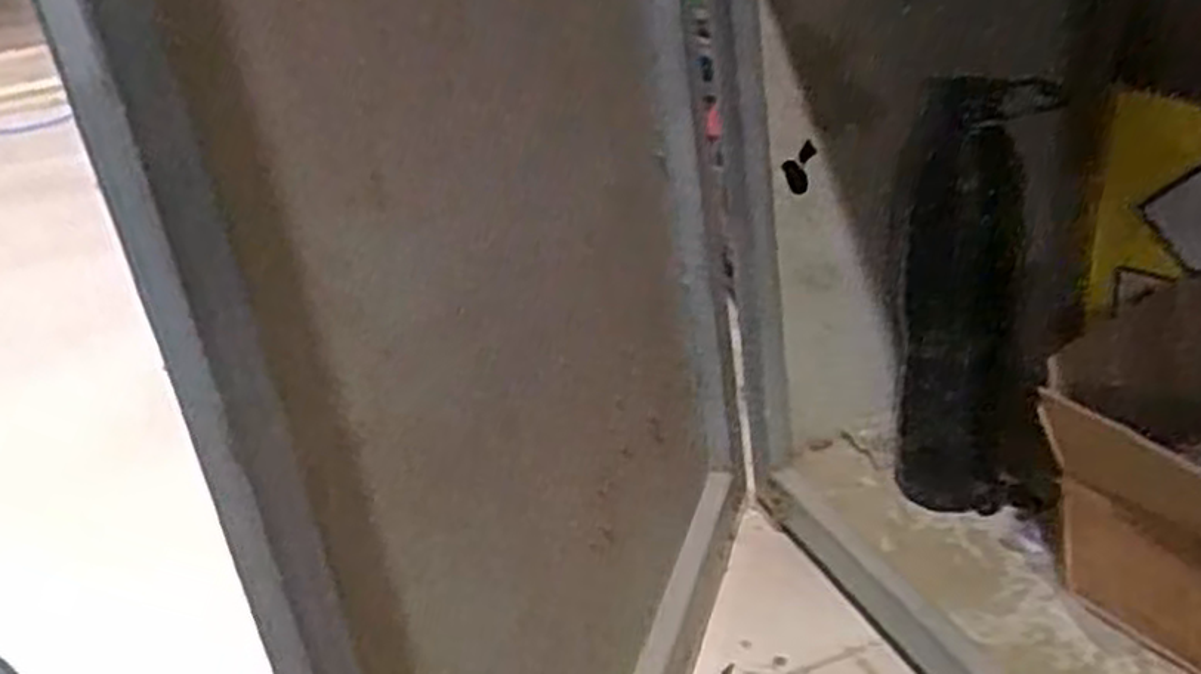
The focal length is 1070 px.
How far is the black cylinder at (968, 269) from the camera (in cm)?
76.6
